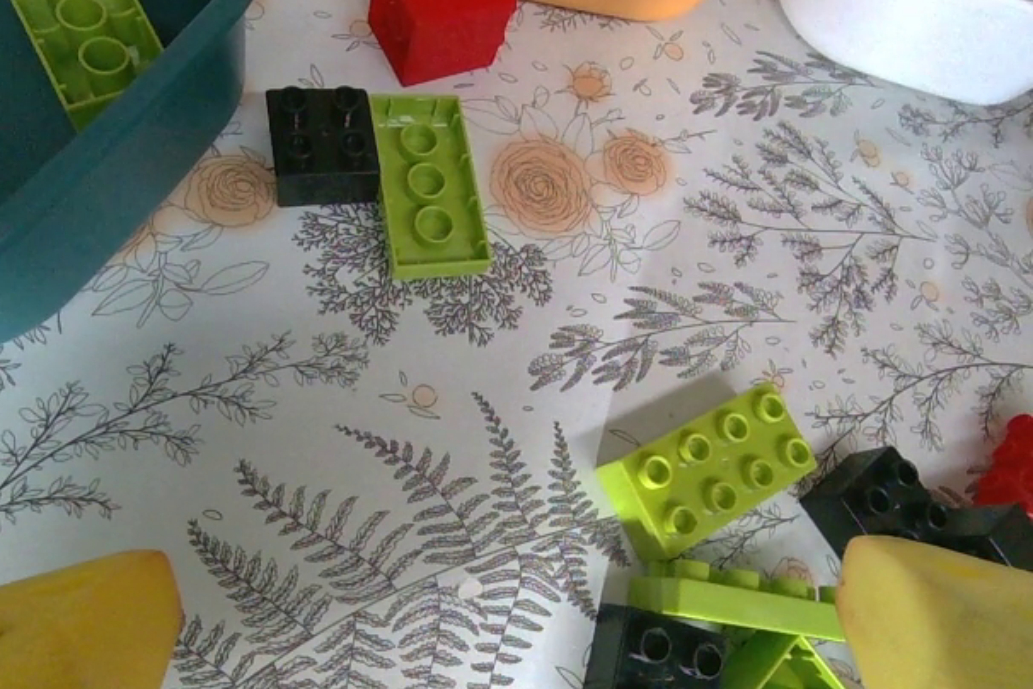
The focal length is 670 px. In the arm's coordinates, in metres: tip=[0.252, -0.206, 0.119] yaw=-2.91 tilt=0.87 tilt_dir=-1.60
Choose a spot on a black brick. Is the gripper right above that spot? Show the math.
Black brick: at (321, 142)
Where the gripper would land: (400, 590)
Offset right in the picture ≈ -0.033 m
Offset up in the picture ≈ 0.129 m
Picture right, in the arm's axes = (cos(yaw), sin(yaw)) = (cos(-2.91), sin(-2.91)) = (-0.973, -0.230)
Picture up, in the arm's axes = (-sin(yaw), cos(yaw)) = (0.230, -0.973)
Move = offset right * picture right + offset up * picture up = -0.033 * (-0.973, -0.230) + 0.129 * (0.230, -0.973) = (0.062, -0.118) m
Goal = tip + move = (0.252, -0.206) + (0.062, -0.118) = (0.314, -0.324) m
Distance to move = sqrt(0.062^2 + (-0.118)^2) = 0.133 m
Lined up (within 0.02 m)? 0.133 >= 0.02, so no
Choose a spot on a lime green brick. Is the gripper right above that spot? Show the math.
Lime green brick: at (430, 186)
Where the gripper would land: (400, 590)
Offset right in the picture ≈ 0.003 m
Offset up in the picture ≈ 0.126 m
Picture right, in the arm's axes = (cos(yaw), sin(yaw)) = (cos(-2.91), sin(-2.91)) = (-0.973, -0.230)
Picture up, in the arm's axes = (-sin(yaw), cos(yaw)) = (0.230, -0.973)
Move = offset right * picture right + offset up * picture up = 0.003 * (-0.973, -0.230) + 0.126 * (0.230, -0.973) = (0.026, -0.123) m
Goal = tip + move = (0.252, -0.206) + (0.026, -0.123) = (0.278, -0.329) m
Distance to move = sqrt(0.026^2 + (-0.123)^2) = 0.126 m
Lined up (within 0.02 m)? 0.126 >= 0.02, so no
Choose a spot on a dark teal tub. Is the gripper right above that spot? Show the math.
Dark teal tub: at (45, 251)
Where the gripper would land: (400, 590)
Offset right in the picture ≈ -0.090 m
Offset up in the picture ≈ 0.072 m
Picture right, in the arm's axes = (cos(yaw), sin(yaw)) = (cos(-2.91), sin(-2.91)) = (-0.973, -0.230)
Picture up, in the arm's axes = (-sin(yaw), cos(yaw)) = (0.230, -0.973)
Move = offset right * picture right + offset up * picture up = -0.090 * (-0.973, -0.230) + 0.072 * (0.230, -0.973) = (0.104, -0.049) m
Goal = tip + move = (0.252, -0.206) + (0.104, -0.049) = (0.356, -0.255) m
Distance to move = sqrt(0.104^2 + (-0.049)^2) = 0.115 m
Lined up (within 0.02 m)? 0.115 >= 0.02, so no
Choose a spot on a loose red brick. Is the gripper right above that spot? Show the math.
Loose red brick: at (440, 7)
Where the gripper would land: (400, 590)
Offset right in the picture ≈ 0.001 m
Offset up in the picture ≈ 0.179 m
Picture right, in the arm's axes = (cos(yaw), sin(yaw)) = (cos(-2.91), sin(-2.91)) = (-0.973, -0.230)
Picture up, in the arm's axes = (-sin(yaw), cos(yaw)) = (0.230, -0.973)
Move = offset right * picture right + offset up * picture up = 0.001 * (-0.973, -0.230) + 0.179 * (0.230, -0.973) = (0.040, -0.174) m
Goal = tip + move = (0.252, -0.206) + (0.040, -0.174) = (0.292, -0.380) m
Distance to move = sqrt(0.040^2 + (-0.174)^2) = 0.179 m
Lined up (within 0.02 m)? 0.179 >= 0.02, so no
